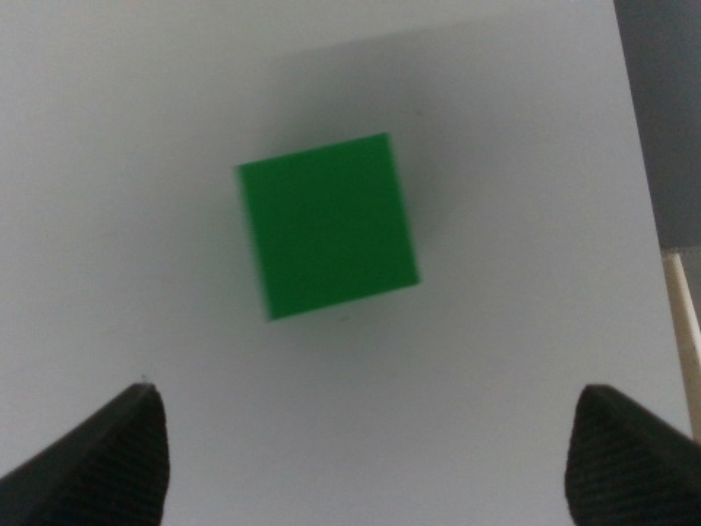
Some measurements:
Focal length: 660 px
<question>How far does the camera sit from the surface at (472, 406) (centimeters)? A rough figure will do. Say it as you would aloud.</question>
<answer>Twenty-six centimetres.</answer>
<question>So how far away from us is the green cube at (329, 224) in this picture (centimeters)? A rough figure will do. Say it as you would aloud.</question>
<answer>Twenty centimetres.</answer>
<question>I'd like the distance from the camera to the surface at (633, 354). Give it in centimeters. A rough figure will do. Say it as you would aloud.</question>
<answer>Twenty-seven centimetres.</answer>
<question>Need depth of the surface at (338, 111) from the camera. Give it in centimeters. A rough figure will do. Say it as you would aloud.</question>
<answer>Twenty-six centimetres.</answer>
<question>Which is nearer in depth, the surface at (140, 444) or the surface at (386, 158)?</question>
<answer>The surface at (140, 444).</answer>
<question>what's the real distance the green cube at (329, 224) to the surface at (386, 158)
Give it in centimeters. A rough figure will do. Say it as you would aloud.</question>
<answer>Three centimetres.</answer>
